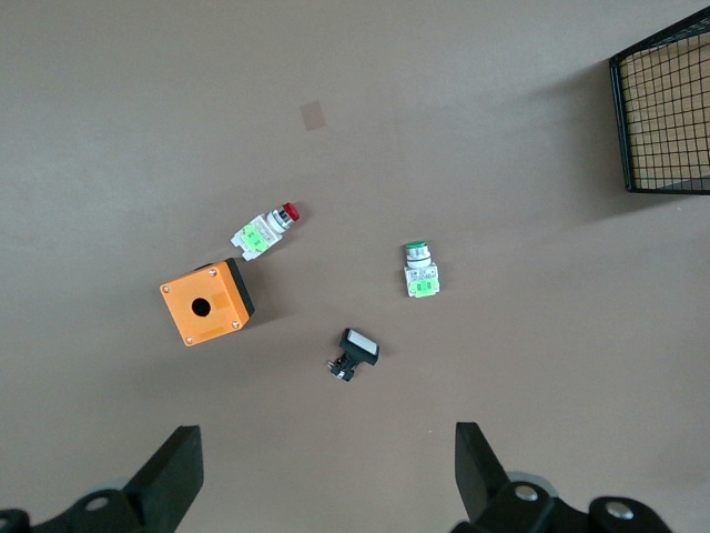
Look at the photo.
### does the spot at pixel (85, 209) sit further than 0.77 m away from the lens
nope

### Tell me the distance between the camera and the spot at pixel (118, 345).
around 0.556 m

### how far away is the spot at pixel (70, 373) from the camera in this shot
around 0.565 m

